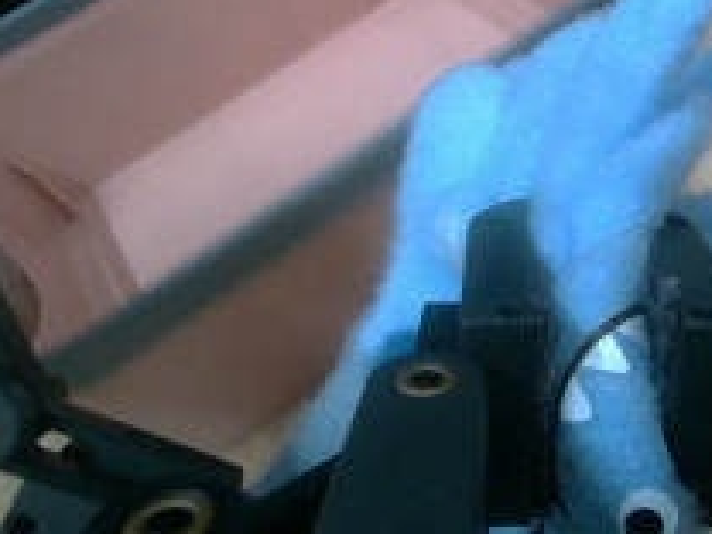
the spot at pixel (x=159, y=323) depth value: 214 mm
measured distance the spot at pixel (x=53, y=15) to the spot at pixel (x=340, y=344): 193 mm
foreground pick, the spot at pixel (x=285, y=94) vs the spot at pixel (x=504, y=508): The spot at pixel (x=504, y=508)
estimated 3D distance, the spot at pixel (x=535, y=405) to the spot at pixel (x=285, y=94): 329 mm
